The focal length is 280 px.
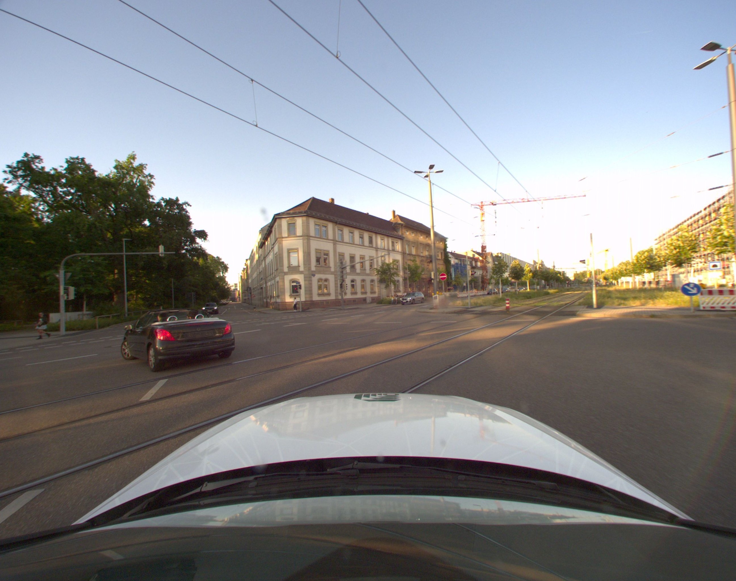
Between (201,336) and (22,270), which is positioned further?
(22,270)

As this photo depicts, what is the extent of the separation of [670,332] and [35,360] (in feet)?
65.1

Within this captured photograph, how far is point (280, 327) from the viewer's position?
1495 cm

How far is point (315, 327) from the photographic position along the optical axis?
1345 cm

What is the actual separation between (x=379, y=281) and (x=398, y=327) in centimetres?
3114

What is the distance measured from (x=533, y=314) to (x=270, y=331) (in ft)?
43.1

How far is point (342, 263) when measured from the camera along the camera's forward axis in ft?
113

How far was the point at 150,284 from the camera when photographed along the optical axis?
35.5 metres

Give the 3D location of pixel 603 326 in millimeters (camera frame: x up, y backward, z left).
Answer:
(-1288, -9652, -8080)

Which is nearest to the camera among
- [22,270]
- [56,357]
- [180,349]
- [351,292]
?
[180,349]

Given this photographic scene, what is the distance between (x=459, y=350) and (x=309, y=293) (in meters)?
30.1

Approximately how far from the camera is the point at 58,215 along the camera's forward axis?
98.6 ft

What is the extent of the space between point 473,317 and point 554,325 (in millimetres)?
4301

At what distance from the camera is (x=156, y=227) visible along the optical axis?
118ft

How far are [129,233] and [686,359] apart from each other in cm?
4406

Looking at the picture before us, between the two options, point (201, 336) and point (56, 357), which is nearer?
point (201, 336)

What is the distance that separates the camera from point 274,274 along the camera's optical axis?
42.1 meters

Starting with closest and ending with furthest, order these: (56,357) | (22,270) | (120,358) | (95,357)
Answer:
(120,358)
(95,357)
(56,357)
(22,270)

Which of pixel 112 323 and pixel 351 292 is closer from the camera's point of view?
pixel 112 323

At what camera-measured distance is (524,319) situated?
12437mm

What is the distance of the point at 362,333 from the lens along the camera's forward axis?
10.6m

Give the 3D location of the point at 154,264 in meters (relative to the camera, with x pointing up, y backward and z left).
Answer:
(3.18, -35.95, 28.61)

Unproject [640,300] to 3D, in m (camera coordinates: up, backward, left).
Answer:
(-0.76, -17.53, -17.01)
